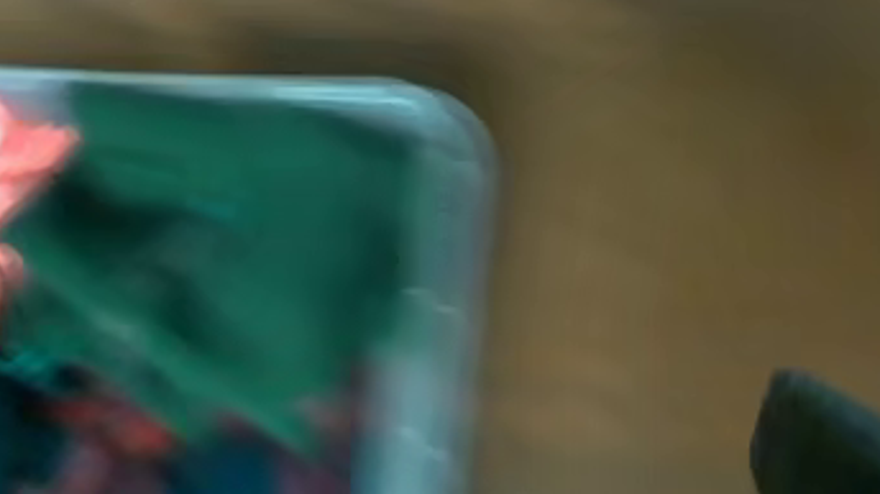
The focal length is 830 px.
**Grasp planning: width of the green garment?**
Roughly 16.7 cm.

**Depth of the green garment from the viewer?**
Roughly 33.9 cm.

